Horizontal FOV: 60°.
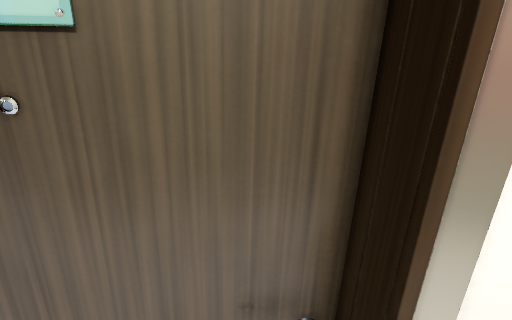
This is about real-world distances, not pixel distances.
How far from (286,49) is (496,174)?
0.985ft

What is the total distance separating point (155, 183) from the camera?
692 millimetres

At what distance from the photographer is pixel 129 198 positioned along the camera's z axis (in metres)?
0.703

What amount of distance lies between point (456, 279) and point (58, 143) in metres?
0.569

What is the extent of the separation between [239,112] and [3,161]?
0.360m

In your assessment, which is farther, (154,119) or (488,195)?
(154,119)

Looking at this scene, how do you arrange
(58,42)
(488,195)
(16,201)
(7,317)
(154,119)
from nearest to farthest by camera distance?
(488,195), (58,42), (154,119), (16,201), (7,317)

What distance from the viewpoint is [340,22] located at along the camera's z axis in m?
0.586

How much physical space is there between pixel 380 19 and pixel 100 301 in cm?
66.9

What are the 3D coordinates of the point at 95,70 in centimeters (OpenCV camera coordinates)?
(-21.8, -12.1, 60.1)

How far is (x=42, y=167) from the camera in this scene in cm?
66.9

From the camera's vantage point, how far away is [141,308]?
0.823 meters

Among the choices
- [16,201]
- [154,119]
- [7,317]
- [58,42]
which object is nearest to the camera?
[58,42]

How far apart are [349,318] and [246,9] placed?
1.745 feet

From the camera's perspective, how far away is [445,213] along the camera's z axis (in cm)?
48.0

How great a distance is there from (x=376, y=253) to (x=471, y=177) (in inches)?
8.16

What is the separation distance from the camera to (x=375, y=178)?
0.626 meters

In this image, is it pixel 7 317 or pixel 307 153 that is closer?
pixel 307 153

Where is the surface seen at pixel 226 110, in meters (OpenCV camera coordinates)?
(-0.043, -0.071, 0.639)

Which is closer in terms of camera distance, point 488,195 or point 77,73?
point 488,195

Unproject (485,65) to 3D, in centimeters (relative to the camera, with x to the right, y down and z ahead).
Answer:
(20.6, -8.5, 39.8)

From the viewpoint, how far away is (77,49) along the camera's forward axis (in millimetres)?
586

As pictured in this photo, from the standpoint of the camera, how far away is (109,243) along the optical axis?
2.444 feet
